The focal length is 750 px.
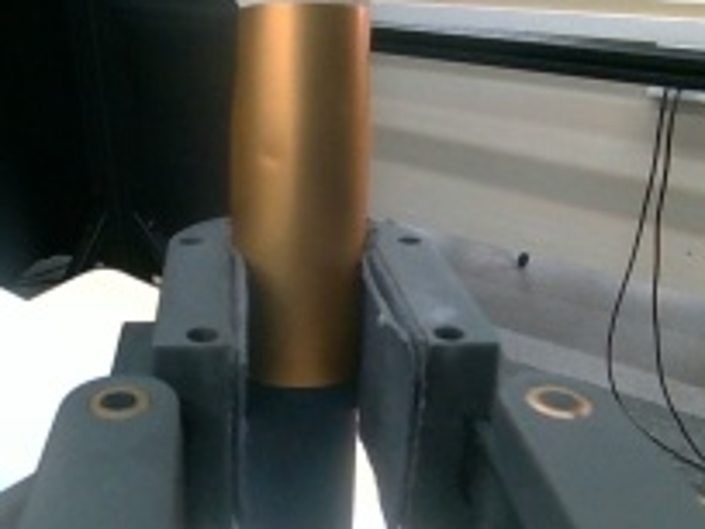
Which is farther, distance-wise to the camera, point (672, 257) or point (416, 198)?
point (416, 198)

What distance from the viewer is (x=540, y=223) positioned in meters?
1.52

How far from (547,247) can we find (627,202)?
18.1 cm

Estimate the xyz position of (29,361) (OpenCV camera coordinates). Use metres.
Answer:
(-0.216, 0.066, 0.479)

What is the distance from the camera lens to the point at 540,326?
1.69 m

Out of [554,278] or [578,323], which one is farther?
[554,278]

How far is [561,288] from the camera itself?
1821 millimetres

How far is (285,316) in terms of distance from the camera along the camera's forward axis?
0.284 ft

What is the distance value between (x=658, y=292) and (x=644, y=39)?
0.66 m

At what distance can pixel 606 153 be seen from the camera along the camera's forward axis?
1.39 meters

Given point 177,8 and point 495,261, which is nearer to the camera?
point 177,8

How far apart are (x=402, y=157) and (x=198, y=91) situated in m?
0.49

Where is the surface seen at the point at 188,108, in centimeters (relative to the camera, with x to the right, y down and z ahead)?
(-30.3, -28.7, 134.8)

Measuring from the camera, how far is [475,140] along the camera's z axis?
1.51 meters

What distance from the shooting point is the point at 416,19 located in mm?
1145

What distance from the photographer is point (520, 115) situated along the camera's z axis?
1443 millimetres

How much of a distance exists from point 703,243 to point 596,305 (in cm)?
38.0

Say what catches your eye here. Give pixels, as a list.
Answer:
- brush (298,202)
